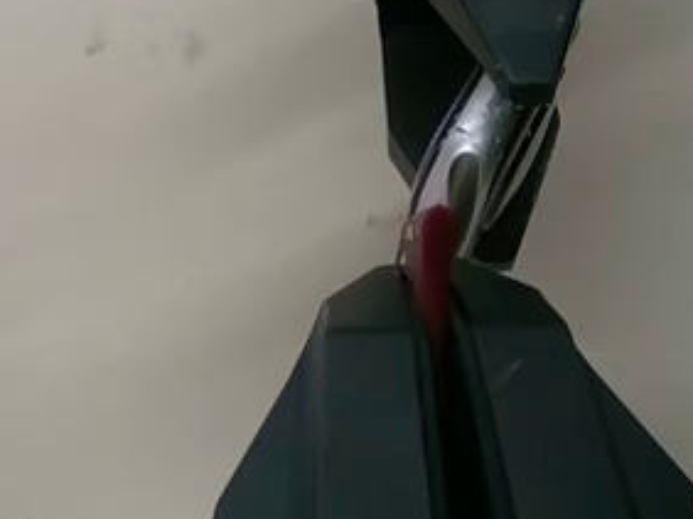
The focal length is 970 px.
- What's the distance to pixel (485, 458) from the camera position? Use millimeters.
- 69 millimeters
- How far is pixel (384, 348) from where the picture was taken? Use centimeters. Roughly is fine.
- 8 centimeters
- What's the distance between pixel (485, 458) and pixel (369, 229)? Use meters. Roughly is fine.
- 0.20 meters
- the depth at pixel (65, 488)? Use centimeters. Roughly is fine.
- 27 centimeters
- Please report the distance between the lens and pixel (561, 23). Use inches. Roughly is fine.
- 4 inches
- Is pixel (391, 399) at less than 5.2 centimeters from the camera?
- no
